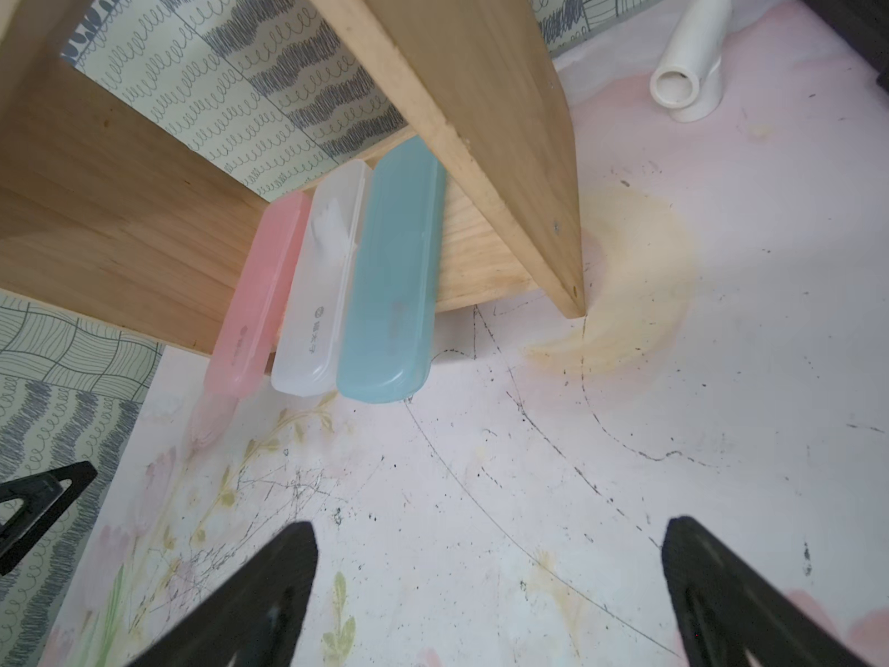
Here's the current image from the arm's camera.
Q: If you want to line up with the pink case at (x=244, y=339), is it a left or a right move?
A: Left
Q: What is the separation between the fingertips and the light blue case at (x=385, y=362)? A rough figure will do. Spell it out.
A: Seventeen centimetres
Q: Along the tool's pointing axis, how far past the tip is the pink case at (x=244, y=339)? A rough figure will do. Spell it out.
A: Twenty-six centimetres
